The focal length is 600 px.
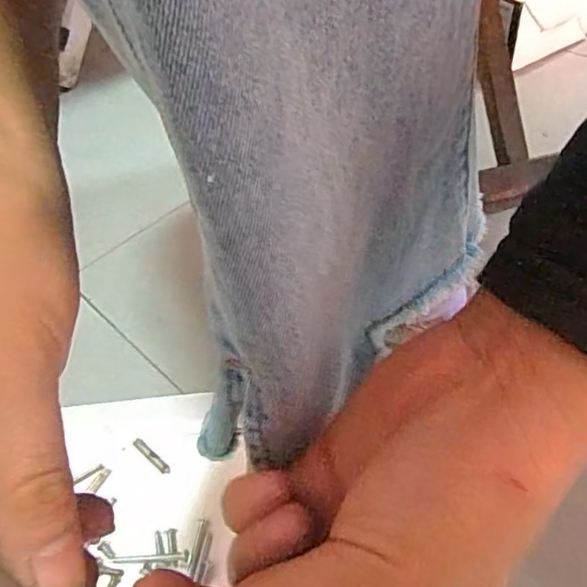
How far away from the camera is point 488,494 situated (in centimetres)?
13.0

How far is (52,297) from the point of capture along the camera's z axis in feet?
0.49

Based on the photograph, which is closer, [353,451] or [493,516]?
[493,516]

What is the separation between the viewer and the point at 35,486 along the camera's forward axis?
0.14m

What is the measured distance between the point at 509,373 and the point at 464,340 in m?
0.02

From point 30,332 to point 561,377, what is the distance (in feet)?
0.40

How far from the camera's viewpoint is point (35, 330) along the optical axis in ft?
0.47

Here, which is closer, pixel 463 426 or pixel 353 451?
pixel 463 426

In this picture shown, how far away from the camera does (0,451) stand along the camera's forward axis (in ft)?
0.45

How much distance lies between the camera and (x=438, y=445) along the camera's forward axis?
138mm

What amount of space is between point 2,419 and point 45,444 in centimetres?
1.1

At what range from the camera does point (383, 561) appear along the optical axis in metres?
0.14

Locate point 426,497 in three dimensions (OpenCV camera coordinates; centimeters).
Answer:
(3.0, 4.5, 13.5)

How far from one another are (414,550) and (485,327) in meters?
0.06

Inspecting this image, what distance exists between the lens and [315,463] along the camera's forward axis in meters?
0.18

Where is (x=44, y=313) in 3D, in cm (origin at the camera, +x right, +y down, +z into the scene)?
(-6.0, 0.4, 14.8)

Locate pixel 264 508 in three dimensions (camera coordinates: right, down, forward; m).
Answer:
(-0.007, 0.058, 0.167)

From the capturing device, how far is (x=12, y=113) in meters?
0.16

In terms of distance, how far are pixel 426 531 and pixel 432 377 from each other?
0.04m

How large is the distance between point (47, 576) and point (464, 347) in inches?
4.31
